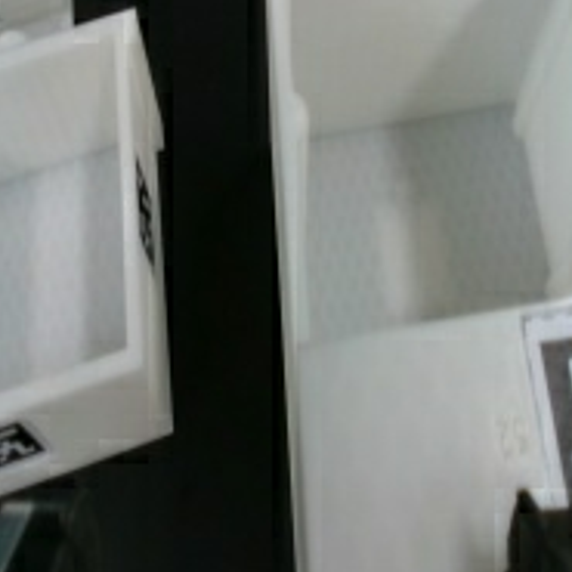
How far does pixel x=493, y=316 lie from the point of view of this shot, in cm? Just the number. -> 10.5
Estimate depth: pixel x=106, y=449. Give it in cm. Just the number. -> 18.6
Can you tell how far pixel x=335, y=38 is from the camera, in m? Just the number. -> 0.192
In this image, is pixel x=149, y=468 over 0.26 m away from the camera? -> No.
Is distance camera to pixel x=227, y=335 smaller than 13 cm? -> No.
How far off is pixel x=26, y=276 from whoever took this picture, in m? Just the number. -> 0.206
